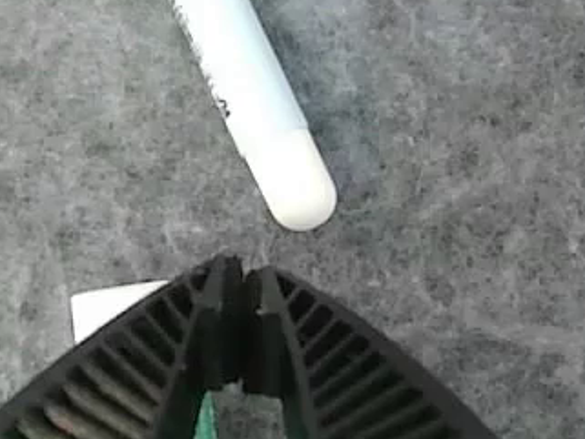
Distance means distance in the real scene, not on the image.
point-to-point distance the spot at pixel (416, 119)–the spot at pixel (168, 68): 44 mm
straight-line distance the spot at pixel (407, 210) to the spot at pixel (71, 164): 58 mm
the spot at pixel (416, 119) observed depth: 140 mm
